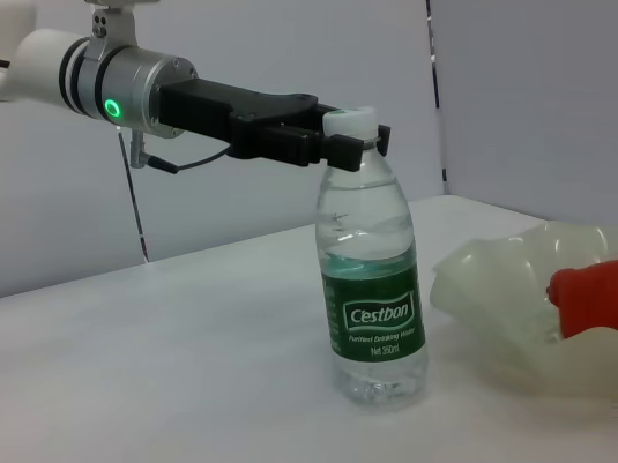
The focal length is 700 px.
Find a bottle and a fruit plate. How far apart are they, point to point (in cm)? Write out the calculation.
Bottle: pixel (365, 236), depth ≈ 40.7 cm
Fruit plate: pixel (491, 284), depth ≈ 52.6 cm
Gap across the image ≈ 11.9 cm
Depth gap = 52.6 - 40.7 = 11.9 cm
Straight-line distance = sqrt(gap across the image^2 + depth gap^2) = sqrt(11.9^2 + 11.9^2) = 16.8 cm
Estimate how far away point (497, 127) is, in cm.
80.8
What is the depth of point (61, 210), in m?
0.850
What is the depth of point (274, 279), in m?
0.720
